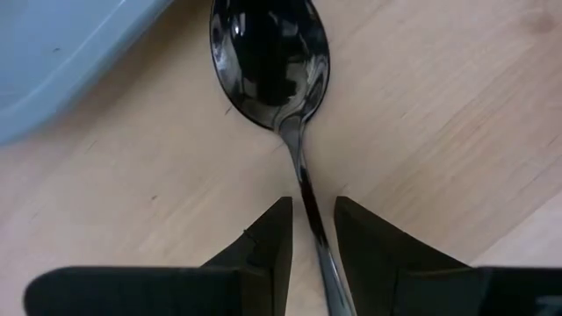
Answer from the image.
(1) Could you estimate how far the dark spoon near 270,65 is from the camera?
(1) 2.1 inches (2) 7.6 inches (3) 4.0 inches (4) 14.5 inches
Solution: (3) 4.0 inches
(2) The spot at 219,152 — depth?
(1) 2.7 inches (2) 4.5 inches
Solution: (2) 4.5 inches
(3) Tell me the distance from the viewpoint to the spot at 279,26.
(1) 2.1 inches (2) 0.6 inches (3) 1.2 inches (4) 3.9 inches
Solution: (4) 3.9 inches
(4) how far is the spot at 472,56 from the dark spoon near 270,65 in real life
(1) 1.7 inches (2) 5.1 inches (3) 2.9 inches
Solution: (3) 2.9 inches
(5) the depth at the spot at 248,150?
(1) 4.4 inches (2) 32.2 inches (3) 16.6 inches (4) 8.6 inches
Solution: (1) 4.4 inches
(6) i need the depth for the spot at 476,41
(1) 4.1 inches (2) 7.7 inches
Solution: (1) 4.1 inches
(7) From this vantage point, how far off is the spot at 472,56?
(1) 2.6 inches (2) 4.1 inches (3) 1.6 inches
Solution: (2) 4.1 inches
(8) what depth is the spot at 157,190 at
(1) 11.2 inches (2) 7.2 inches (3) 4.6 inches (4) 2.9 inches
Solution: (3) 4.6 inches
